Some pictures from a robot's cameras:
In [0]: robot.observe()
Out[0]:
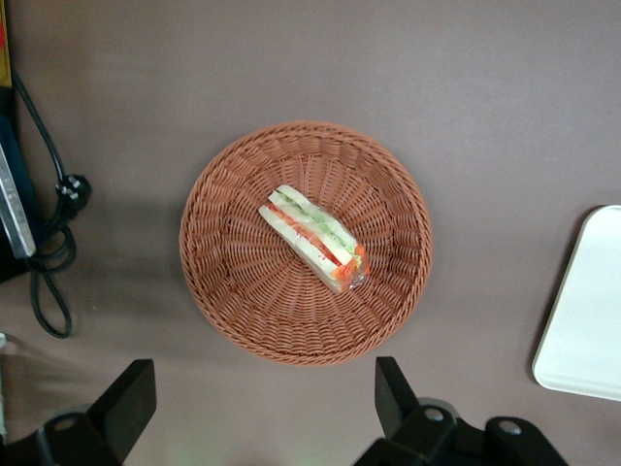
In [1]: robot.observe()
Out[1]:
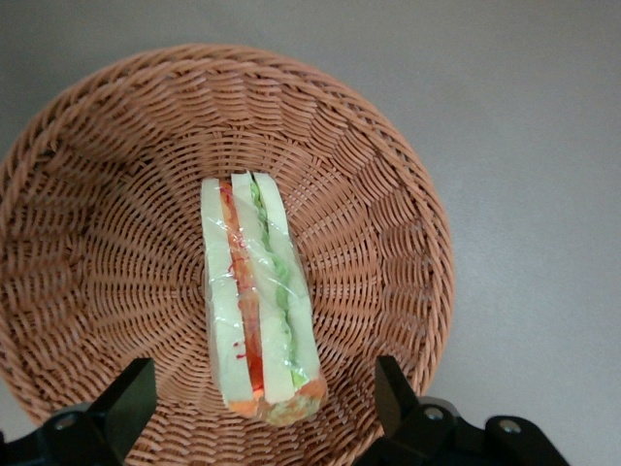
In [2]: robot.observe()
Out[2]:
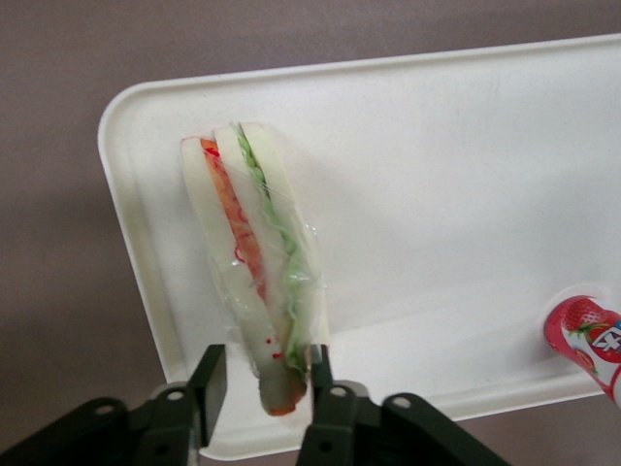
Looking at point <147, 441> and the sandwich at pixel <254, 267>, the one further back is the sandwich at pixel <254, 267>.
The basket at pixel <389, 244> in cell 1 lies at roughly 262 mm from the camera.
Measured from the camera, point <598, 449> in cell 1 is 315 mm away.
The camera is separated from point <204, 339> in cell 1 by 279 mm.
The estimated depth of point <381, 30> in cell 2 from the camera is 209 mm.
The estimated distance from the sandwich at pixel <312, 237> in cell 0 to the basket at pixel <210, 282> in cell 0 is 160 mm.
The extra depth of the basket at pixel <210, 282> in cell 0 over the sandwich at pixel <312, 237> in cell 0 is 80 mm.
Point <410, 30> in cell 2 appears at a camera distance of 211 mm.
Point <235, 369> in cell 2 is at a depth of 269 mm.
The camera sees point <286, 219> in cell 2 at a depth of 169 mm.
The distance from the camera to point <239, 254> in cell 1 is 194 mm.
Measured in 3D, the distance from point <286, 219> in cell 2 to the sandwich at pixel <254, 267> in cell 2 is 26 mm.
